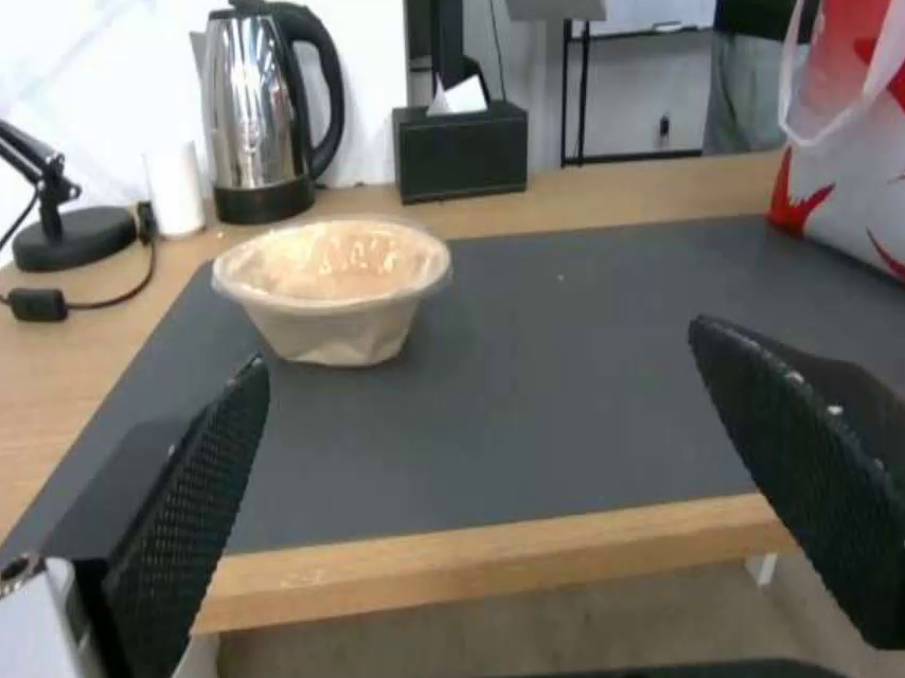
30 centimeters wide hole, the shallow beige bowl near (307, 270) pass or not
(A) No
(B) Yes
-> B
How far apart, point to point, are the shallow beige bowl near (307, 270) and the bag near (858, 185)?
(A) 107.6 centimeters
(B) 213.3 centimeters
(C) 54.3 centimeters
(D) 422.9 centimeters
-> C
